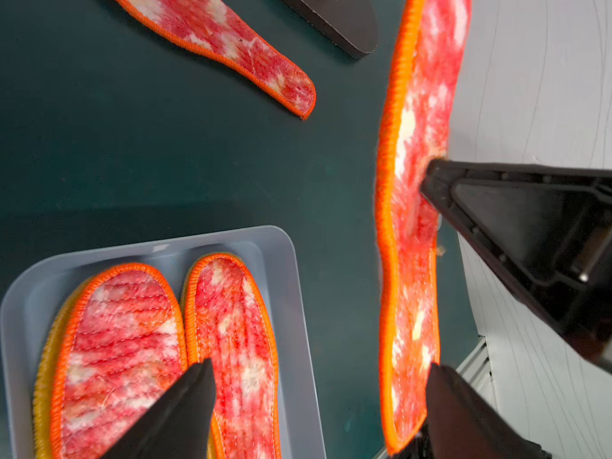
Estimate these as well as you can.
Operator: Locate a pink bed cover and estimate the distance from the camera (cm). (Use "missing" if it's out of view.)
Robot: missing
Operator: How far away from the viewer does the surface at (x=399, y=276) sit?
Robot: 15.0 cm.
